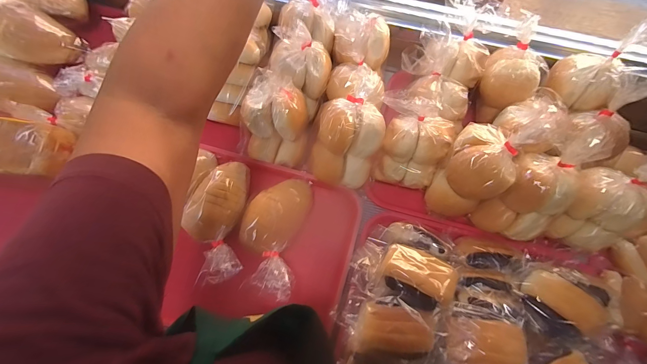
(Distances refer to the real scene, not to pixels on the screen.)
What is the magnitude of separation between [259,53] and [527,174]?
1.538 ft

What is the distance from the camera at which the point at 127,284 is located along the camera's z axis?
17.6 centimetres

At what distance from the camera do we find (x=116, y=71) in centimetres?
21.9

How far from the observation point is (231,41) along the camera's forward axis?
250 mm

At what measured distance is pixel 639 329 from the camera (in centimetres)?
47.3

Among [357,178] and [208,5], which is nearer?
[208,5]

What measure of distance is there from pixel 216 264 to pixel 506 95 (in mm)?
547

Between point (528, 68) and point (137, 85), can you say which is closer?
point (137, 85)

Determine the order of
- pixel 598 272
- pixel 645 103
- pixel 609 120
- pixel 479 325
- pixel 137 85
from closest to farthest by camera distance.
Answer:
pixel 137 85
pixel 479 325
pixel 609 120
pixel 598 272
pixel 645 103

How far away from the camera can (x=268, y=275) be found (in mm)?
441

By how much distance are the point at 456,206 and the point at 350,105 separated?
246 mm

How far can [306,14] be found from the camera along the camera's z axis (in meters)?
0.508

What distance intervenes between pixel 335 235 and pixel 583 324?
14.69 inches

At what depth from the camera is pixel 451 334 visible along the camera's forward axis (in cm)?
40.6

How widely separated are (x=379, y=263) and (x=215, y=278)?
10.05 inches

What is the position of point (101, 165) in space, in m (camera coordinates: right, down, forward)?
(-0.143, -0.011, 0.191)

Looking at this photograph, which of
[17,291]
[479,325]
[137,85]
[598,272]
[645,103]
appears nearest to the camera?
[17,291]

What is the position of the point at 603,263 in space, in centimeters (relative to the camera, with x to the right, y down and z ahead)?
(48.0, 14.0, 50.8)

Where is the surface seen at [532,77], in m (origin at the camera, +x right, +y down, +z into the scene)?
(0.333, -0.166, 0.472)

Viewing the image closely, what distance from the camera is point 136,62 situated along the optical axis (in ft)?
0.707

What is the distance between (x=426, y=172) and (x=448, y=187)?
0.155 ft

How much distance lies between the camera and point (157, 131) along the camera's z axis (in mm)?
223

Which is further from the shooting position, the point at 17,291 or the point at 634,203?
the point at 634,203
